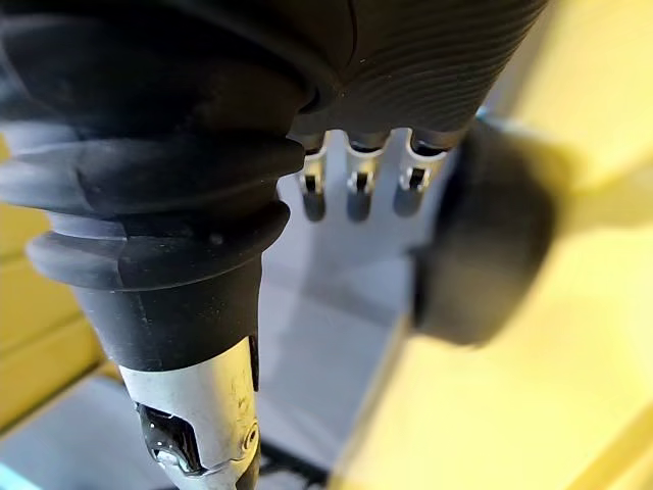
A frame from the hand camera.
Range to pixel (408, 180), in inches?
6.2 inches
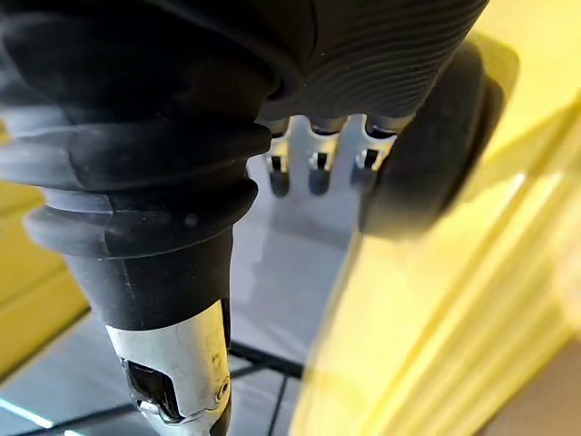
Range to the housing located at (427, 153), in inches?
6.9 inches
